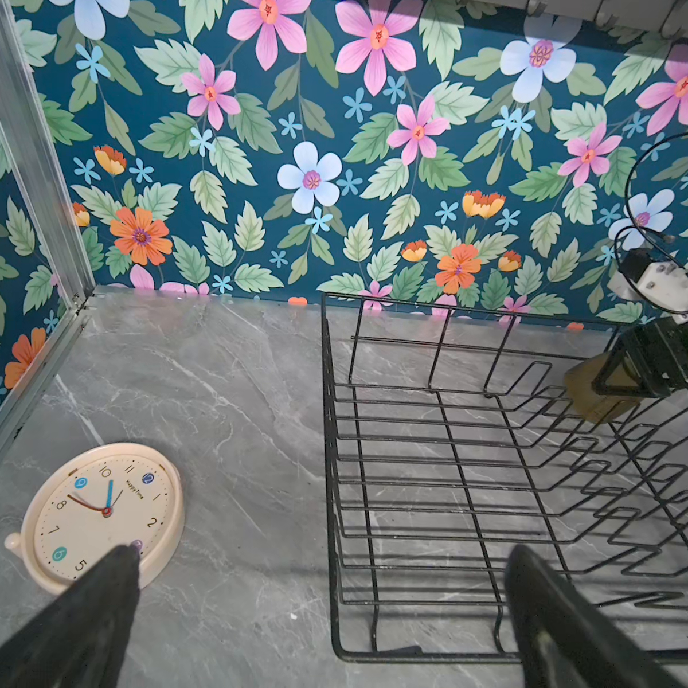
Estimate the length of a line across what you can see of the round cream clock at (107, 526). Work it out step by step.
Physical size ≈ 12.9 cm
Endpoints: (54, 472), (156, 575)
Apparent size = √((156 - 54)² + (575 - 472)²) = 145 px
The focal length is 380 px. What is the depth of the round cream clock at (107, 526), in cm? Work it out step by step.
Depth = focal length × physical size / apparent size = 380 × 12.9 / 145 = 33.8 cm
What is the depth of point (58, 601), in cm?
7.4
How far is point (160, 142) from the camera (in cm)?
49.7
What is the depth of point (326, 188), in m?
0.540
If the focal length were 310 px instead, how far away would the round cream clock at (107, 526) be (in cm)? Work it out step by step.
Depth = focal length × physical size / apparent size = 310 × 12.9 / 145 = 27.6 cm
